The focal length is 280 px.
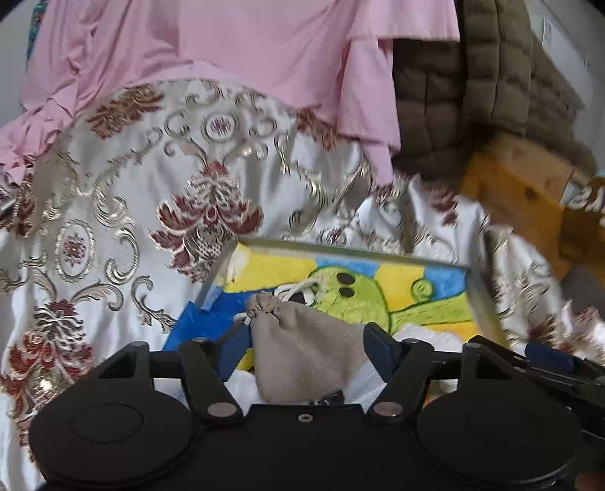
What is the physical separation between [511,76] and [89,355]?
2.517 feet

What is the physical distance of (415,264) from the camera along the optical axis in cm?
39.4

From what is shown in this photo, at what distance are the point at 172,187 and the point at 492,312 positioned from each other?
0.476 m

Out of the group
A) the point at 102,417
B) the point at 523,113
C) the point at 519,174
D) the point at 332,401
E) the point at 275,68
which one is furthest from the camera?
the point at 275,68

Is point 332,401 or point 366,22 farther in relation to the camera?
point 366,22

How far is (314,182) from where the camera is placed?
437 mm

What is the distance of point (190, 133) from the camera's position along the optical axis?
1.304 ft

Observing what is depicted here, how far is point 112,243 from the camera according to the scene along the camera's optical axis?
0.316 m

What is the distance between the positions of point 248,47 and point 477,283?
2.598 ft

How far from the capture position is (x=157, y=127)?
1.241ft

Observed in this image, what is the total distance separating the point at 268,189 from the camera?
0.411 m

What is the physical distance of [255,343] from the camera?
23.6cm

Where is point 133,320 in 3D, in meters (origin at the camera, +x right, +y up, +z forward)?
(-0.204, -0.071, 0.284)

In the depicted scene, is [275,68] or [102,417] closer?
[102,417]

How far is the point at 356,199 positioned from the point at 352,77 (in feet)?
0.920

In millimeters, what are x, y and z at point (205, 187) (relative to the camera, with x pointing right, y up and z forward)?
(-146, 106, 386)

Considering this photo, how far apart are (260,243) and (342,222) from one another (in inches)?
5.36

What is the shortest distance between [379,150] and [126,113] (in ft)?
1.648

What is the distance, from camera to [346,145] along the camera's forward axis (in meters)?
0.514

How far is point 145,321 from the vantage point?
28.8 centimetres

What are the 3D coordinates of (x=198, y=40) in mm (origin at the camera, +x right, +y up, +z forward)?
(-292, 595, 552)

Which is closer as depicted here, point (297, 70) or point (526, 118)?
point (526, 118)

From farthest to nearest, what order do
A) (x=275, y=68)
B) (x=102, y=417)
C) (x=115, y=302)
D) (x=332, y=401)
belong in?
(x=275, y=68) → (x=115, y=302) → (x=332, y=401) → (x=102, y=417)
